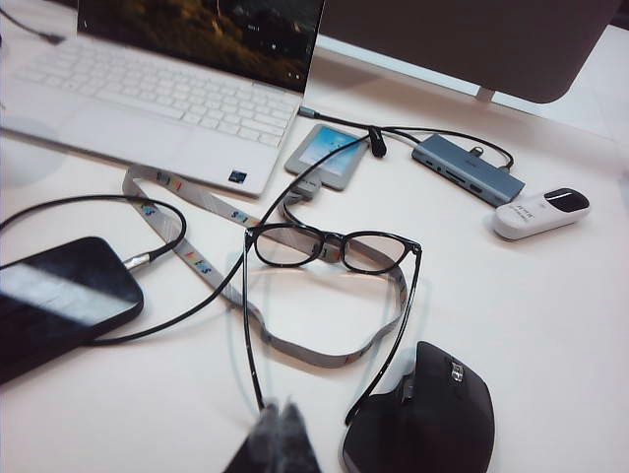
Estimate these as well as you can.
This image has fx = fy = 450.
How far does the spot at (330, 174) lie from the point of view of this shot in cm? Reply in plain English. The range from the camera to the spot at (330, 174) is 46.3 cm.
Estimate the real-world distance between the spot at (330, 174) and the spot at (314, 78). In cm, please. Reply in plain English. Measured point to point, the spot at (330, 174) and the spot at (314, 78) are 22.5 cm apart.
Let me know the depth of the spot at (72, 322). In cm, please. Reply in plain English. In this image, the depth of the spot at (72, 322) is roughly 28.7 cm.
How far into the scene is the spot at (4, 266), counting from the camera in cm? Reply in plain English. The spot at (4, 266) is at a depth of 30.6 cm.
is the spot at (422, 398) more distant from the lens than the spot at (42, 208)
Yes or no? no
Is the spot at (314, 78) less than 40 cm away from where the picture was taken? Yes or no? no
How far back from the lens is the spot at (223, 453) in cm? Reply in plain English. The spot at (223, 453) has a depth from the camera of 25.8 cm.
